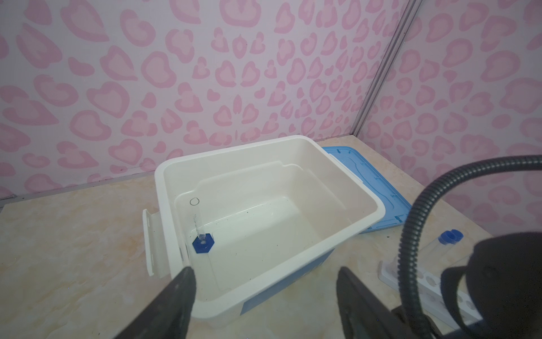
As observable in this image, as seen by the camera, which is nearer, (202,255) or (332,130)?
(202,255)

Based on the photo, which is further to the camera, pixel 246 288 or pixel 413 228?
pixel 246 288

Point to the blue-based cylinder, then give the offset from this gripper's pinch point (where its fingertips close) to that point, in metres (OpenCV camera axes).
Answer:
(201, 236), offset (-0.132, 0.084, 0.312)

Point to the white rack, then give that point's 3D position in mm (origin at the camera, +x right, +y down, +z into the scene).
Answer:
[425, 282], at (308, 200, 358)

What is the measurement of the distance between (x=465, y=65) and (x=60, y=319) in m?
1.09

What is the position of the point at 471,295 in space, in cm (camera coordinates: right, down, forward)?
(12.0, 6.8, 10.9)

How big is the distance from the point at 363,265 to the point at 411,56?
70.8cm

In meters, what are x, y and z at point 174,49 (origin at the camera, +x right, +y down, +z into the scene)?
(-0.200, -0.251, 0.424)

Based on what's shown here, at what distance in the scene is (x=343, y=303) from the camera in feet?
0.28

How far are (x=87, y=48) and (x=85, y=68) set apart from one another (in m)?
0.04

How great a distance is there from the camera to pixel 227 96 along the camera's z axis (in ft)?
1.77

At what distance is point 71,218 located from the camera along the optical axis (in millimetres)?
402

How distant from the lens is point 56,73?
0.36 metres

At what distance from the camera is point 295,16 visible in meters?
0.50

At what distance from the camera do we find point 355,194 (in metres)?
0.35

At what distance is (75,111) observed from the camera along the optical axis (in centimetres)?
40.3

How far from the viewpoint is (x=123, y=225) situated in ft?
1.34

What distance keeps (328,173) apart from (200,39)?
1.328 feet

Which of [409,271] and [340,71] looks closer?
[409,271]
